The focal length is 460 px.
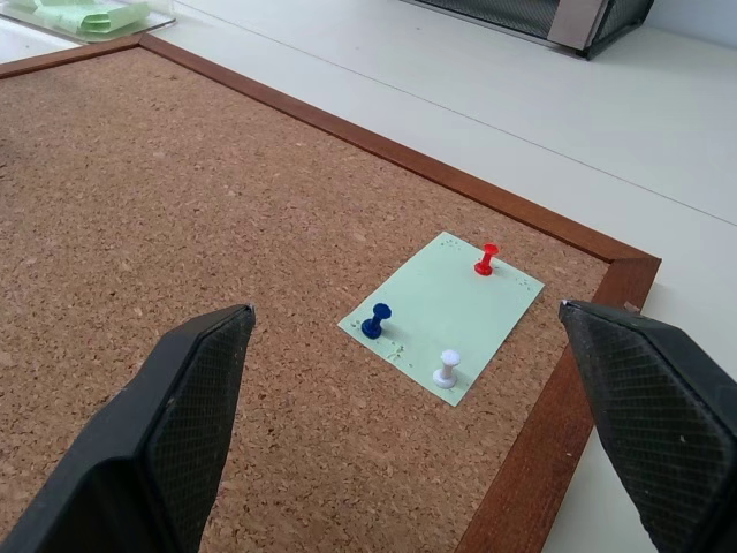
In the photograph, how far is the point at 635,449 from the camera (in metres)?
0.075

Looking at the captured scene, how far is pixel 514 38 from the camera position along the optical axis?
47.6 centimetres

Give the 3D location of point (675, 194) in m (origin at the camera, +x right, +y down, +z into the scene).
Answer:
(0.195, -0.052, 0.281)

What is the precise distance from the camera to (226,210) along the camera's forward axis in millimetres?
208

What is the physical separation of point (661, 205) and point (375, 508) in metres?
0.252

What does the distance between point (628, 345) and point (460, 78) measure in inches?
14.00

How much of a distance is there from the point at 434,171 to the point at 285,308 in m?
0.122

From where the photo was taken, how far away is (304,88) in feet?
1.123

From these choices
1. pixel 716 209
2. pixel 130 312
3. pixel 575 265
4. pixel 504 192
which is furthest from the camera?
pixel 716 209

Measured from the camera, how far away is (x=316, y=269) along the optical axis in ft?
0.609

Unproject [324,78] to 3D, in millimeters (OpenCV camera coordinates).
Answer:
(-31, -158, 357)

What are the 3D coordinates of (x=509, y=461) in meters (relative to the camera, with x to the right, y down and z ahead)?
(0.043, 0.055, 0.134)

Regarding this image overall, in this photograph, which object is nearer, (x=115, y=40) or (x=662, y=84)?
(x=115, y=40)

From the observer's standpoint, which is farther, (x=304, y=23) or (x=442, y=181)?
(x=304, y=23)

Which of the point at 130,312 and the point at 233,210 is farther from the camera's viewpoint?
the point at 233,210

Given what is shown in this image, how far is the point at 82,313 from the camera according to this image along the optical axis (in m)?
0.159

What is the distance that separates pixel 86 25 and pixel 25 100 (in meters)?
0.148

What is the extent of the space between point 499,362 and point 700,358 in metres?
0.092

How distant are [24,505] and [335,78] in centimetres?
33.3

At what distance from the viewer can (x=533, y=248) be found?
209mm

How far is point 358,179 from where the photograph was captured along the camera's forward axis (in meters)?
0.235

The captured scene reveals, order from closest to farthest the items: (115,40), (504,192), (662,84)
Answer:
(504,192), (115,40), (662,84)

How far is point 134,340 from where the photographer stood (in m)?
0.153
